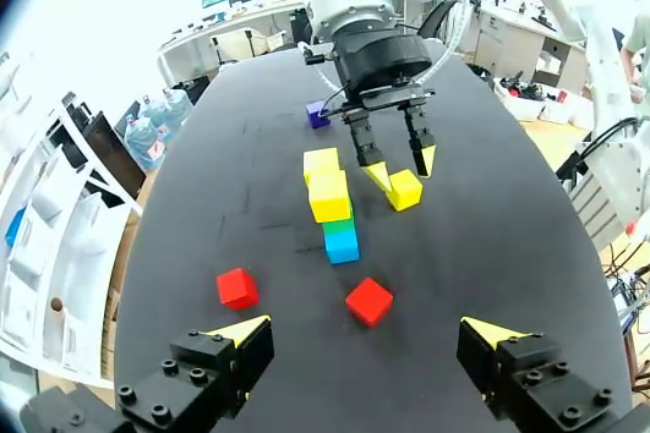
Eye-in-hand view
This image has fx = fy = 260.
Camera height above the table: 0.244 m
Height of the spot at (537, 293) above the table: 0.000 m
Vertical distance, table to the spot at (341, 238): 0.033 m
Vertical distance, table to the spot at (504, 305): 0.000 m
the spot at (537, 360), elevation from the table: 0.169 m
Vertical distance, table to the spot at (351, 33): 0.170 m
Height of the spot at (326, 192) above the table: 0.090 m
